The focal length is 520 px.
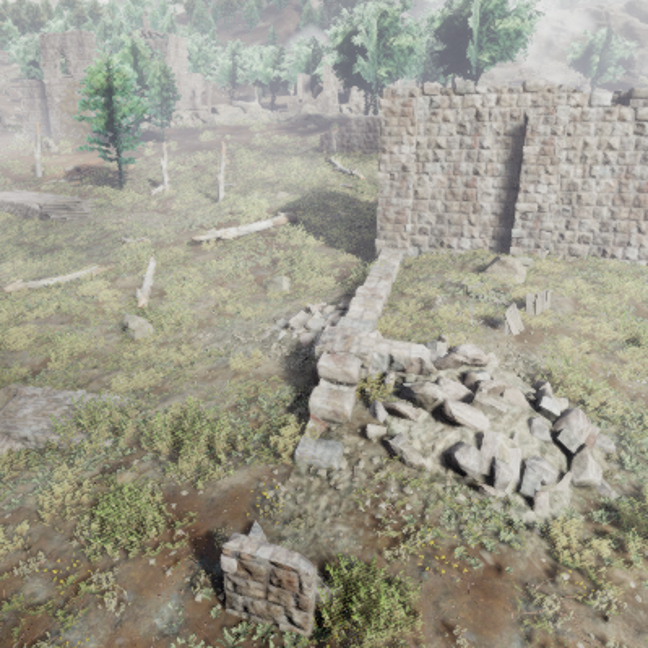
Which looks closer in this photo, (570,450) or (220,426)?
(570,450)

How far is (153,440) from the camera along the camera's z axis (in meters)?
10.4

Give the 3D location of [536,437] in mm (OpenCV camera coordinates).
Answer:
(4085, 2146, 10493)

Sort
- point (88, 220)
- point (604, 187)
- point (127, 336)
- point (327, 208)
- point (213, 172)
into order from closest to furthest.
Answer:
point (127, 336) < point (604, 187) < point (327, 208) < point (88, 220) < point (213, 172)

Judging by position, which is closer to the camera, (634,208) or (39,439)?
(39,439)

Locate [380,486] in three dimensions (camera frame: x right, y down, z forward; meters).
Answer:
(1.00, 2.88, 9.70)

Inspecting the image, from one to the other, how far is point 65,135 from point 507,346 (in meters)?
58.8

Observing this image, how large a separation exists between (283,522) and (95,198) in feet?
105

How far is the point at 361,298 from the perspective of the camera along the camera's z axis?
1508 centimetres

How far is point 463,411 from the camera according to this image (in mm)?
10401

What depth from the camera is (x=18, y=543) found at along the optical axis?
28.0ft

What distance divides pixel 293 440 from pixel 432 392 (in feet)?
9.70

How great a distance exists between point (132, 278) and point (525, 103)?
52.8ft

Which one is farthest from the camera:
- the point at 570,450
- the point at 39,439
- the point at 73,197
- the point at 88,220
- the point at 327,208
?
the point at 73,197

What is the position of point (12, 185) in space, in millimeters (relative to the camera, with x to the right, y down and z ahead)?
(-25639, -11409, 40595)

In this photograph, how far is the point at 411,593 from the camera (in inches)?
309

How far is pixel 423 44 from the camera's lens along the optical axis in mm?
42560

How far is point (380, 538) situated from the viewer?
29.3 ft

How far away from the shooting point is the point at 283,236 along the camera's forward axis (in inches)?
939

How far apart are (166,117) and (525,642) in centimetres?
5234

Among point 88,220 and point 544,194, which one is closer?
point 544,194

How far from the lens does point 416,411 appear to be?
35.2 ft

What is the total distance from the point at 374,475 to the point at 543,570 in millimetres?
3014
